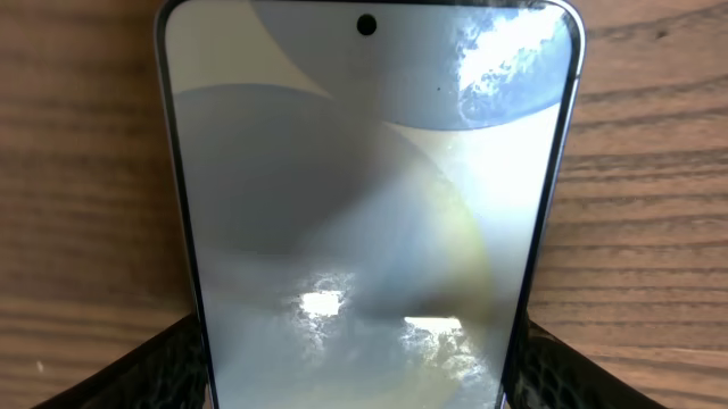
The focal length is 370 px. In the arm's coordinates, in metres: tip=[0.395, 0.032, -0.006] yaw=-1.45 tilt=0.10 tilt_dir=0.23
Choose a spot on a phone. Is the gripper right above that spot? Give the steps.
Phone: pixel (367, 115)
Spot straight below the gripper: (361, 335)
Gap right in the picture ≈ 0.001 m
Gap up in the picture ≈ 0.057 m
Picture right, in the arm's axes = (cos(yaw), sin(yaw)) = (cos(-1.45), sin(-1.45)) = (0.121, -0.993)
Picture up, in the arm's axes = (-sin(yaw), cos(yaw)) = (0.993, 0.121)
Move = gap right · picture right + gap up · picture up = 0.001 · (0.121, -0.993) + 0.057 · (0.993, 0.121) = (0.057, 0.006) m
New position = tip + move = (0.395, 0.032) + (0.057, 0.006) = (0.452, 0.038) m
Length of the move = √(0.057² + 0.006²) = 0.057 m
Lined up (within 0.02 m)? 0.057 ≥ 0.02, so no
